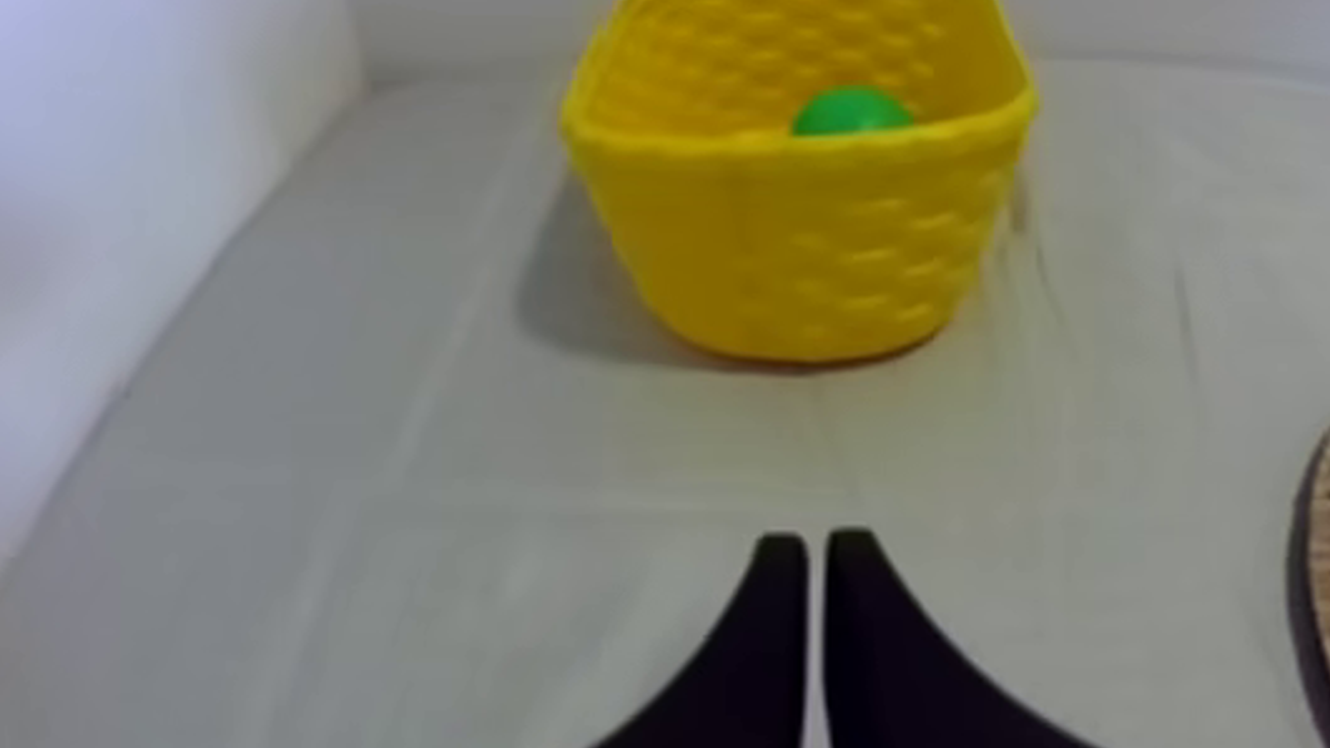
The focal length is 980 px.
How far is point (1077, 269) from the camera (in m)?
0.484
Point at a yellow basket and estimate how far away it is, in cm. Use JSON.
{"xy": [799, 239], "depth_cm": 37.4}
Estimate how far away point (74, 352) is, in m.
0.434
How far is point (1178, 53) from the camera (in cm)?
65.9
